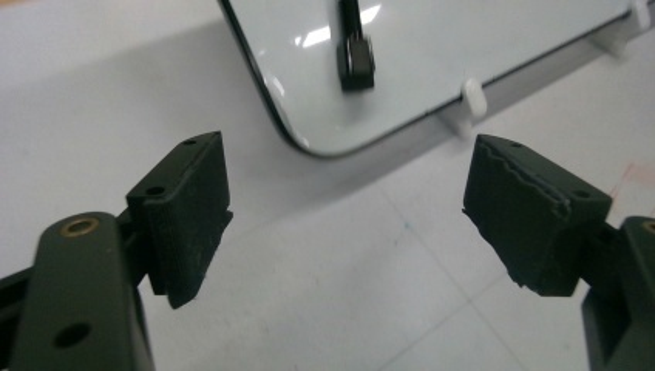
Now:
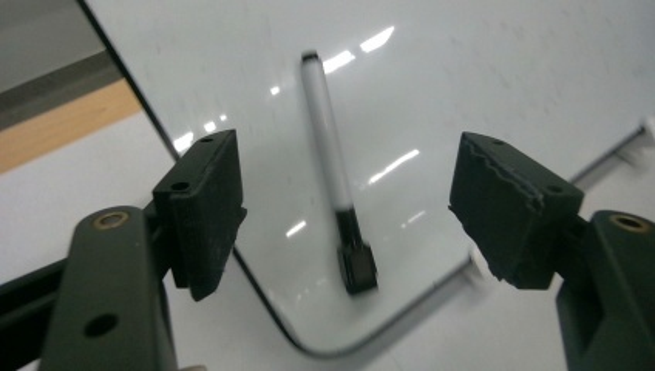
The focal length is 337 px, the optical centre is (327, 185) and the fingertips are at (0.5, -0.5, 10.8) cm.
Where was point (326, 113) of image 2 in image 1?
out of view
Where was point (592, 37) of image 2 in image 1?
out of view
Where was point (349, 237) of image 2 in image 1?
[352, 28]
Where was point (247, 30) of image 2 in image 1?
out of view
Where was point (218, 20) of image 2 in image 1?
out of view
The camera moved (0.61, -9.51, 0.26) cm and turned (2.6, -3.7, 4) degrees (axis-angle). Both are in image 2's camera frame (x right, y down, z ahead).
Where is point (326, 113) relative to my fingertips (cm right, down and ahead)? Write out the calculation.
In image 1: out of view, so can't triangulate
Depth ≈ 16.6 cm
Right of the camera = (x - centre x) · depth / focal length = (326 - 327) · 16.6 / 337 = 0.0 cm
Down from the camera = (y - centre y) · depth / focal length = (113 - 185) · 16.6 / 337 = -3.5 cm
From the fingertips = (right, down, depth) - fingertips = (0.0, -3.5, 16.6) - (0.5, -0.5, 10.8) = (-0.5, -3.0, 5.8) cm
Between the fingers? no
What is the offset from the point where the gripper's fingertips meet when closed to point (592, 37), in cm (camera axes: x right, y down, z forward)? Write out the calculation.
In image 1: out of view, so can't triangulate
Depth ≈ 22.3 cm
Right of the camera ≈ 17.7 cm
Down from the camera ≈ -9.9 cm
From the fingertips = (right, down, depth) - fingertips = (17.7, -9.9, 22.3) - (0.5, -0.5, 10.8) = (17.2, -9.4, 11.5) cm
Between the fingers? no
